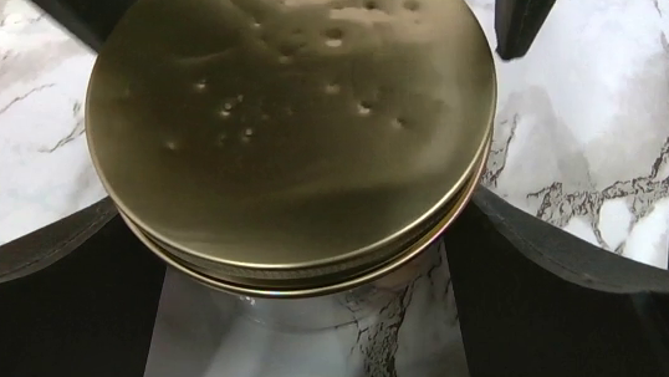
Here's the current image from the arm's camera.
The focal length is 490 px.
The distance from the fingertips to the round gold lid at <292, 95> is 61 mm.
